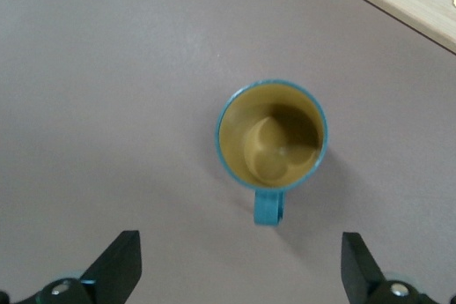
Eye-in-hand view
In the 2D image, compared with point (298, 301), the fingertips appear higher.
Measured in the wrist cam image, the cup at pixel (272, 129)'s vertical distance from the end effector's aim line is 4 cm up.
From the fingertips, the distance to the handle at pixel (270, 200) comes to 9 cm.
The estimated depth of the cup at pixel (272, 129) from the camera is 34 cm.
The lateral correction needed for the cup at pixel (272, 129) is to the right.
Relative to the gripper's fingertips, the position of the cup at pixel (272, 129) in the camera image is higher.
